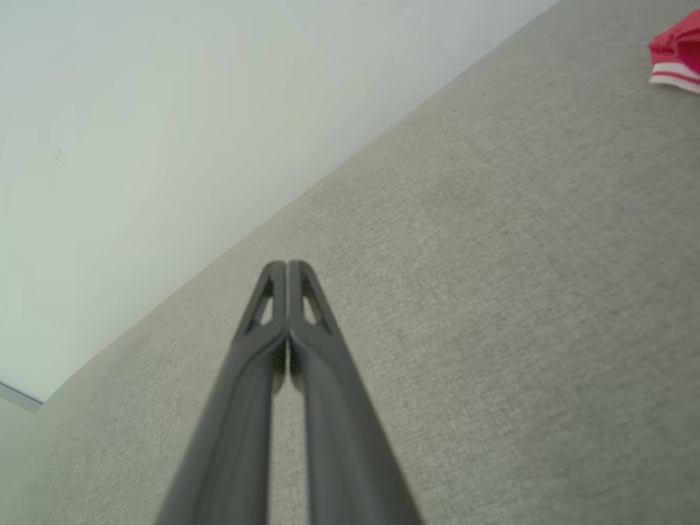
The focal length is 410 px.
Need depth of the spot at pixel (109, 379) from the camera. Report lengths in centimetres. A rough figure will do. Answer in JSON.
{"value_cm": 46}

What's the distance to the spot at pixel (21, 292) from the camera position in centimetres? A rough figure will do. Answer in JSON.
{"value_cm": 74}

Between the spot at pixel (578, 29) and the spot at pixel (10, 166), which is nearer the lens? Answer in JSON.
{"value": "spot at pixel (578, 29)"}

